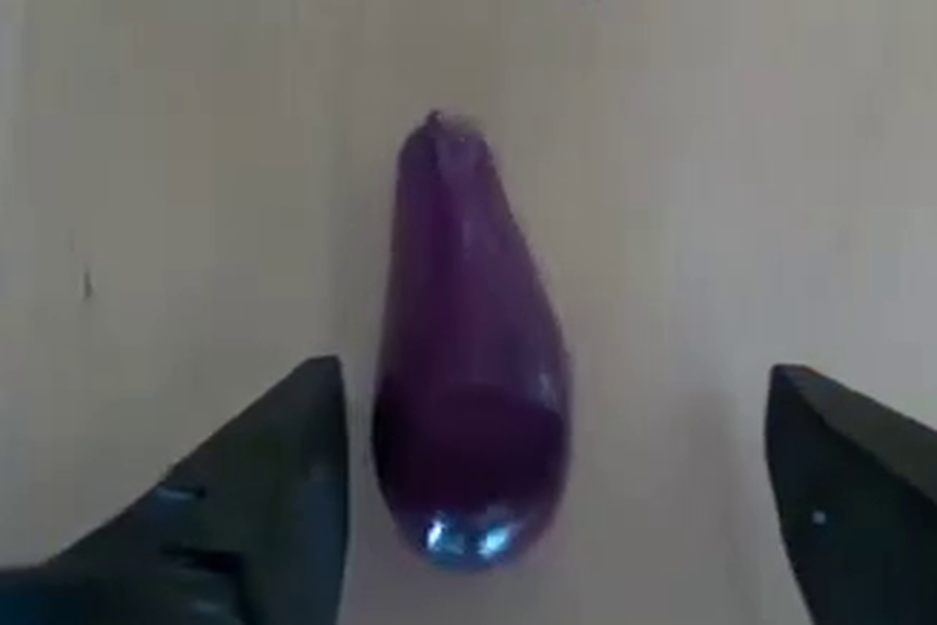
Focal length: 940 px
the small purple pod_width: 0.022 meters
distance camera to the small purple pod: 0.108 meters
